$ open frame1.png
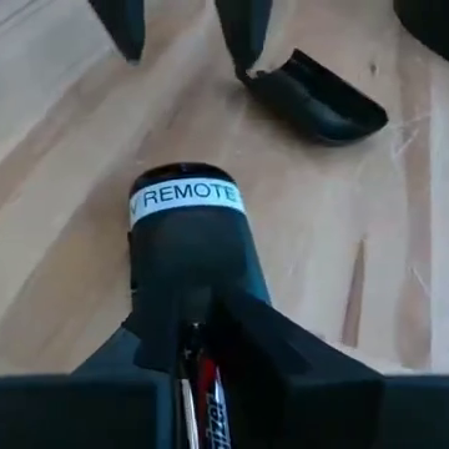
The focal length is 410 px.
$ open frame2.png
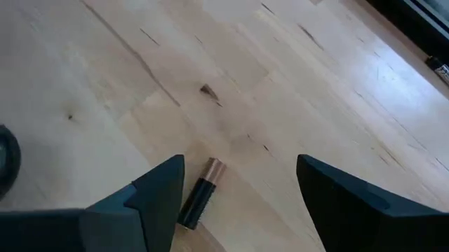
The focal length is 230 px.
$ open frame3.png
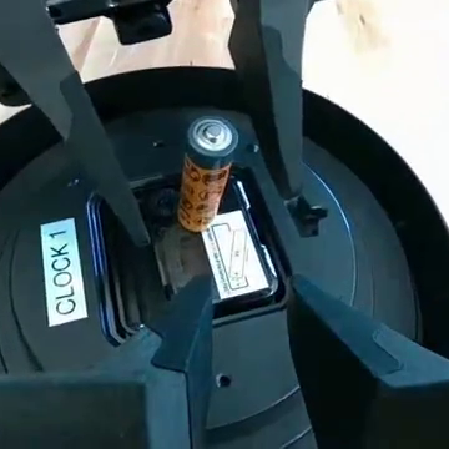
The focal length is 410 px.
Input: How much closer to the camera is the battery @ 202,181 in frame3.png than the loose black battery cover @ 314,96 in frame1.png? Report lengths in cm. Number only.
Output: 6.6
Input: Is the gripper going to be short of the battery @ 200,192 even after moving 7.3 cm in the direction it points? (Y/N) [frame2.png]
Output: N.
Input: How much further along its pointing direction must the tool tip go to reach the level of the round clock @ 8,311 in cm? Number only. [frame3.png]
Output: 2.4
